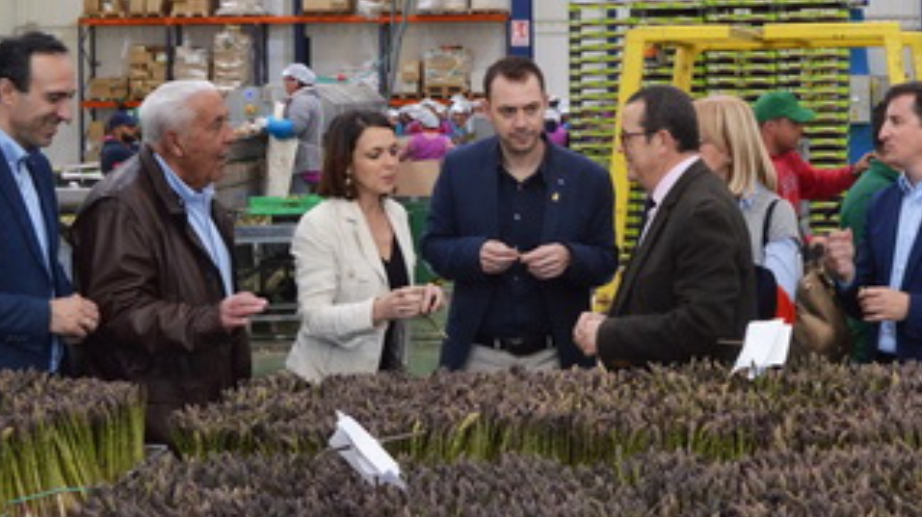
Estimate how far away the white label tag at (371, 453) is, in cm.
247.9
